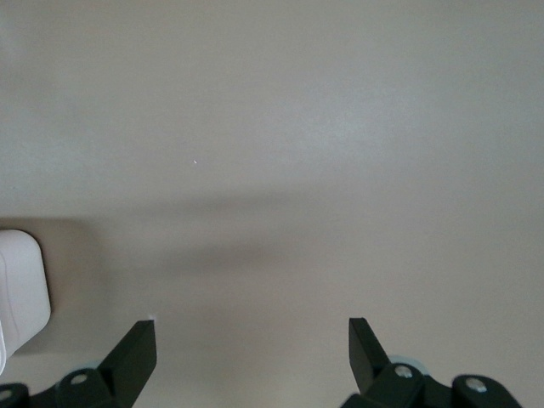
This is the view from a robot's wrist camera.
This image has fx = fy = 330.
What's the distance to the point at (320,106) from the camera position?
(A) 53.6 centimetres
(B) 86.3 centimetres
=> (A)
I want to know how far the point at (376,191) is from the camera.
(A) 112.3 centimetres
(B) 55.1 centimetres
=> (B)
How far away does the point at (266,95) sit from the point where this was shot?
(A) 7.1 centimetres
(B) 13.9 centimetres
(C) 53.9 centimetres
(D) 27.4 centimetres
=> (C)
Along the viewing direction, how far away is the point at (149,97)?
(A) 54.9 centimetres
(B) 7.0 centimetres
(C) 27.6 centimetres
(D) 13.9 centimetres
=> (A)
Tell me the distance from the camera to the point at (150,87).
(A) 54.6 centimetres
(B) 187.3 centimetres
(C) 101.2 centimetres
=> (A)
Checking: how far is the point at (504,318) from my camera right now?
(A) 56.9 centimetres
(B) 26.2 centimetres
=> (A)
